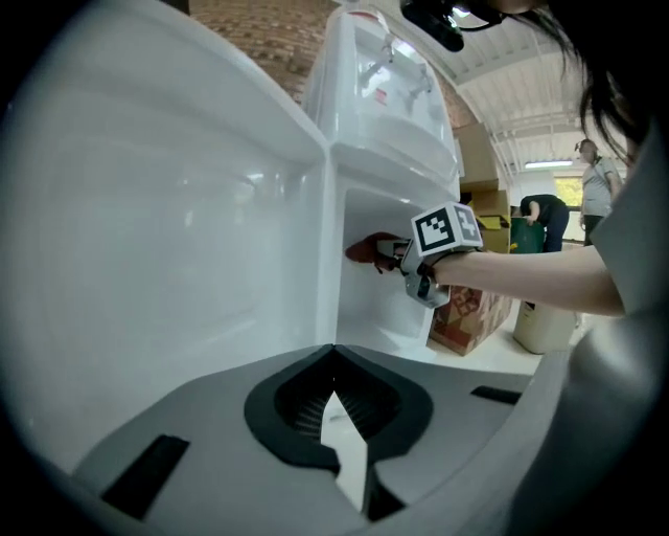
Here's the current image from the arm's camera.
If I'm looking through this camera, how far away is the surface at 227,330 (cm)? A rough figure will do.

Roughly 11 cm

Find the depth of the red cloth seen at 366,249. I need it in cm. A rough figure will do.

Roughly 37 cm

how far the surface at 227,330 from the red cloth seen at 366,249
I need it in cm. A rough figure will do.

Roughly 32 cm

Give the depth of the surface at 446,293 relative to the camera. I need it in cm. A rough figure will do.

Roughly 25 cm

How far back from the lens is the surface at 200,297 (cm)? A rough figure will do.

Roughly 9 cm

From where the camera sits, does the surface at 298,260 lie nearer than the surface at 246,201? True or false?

False

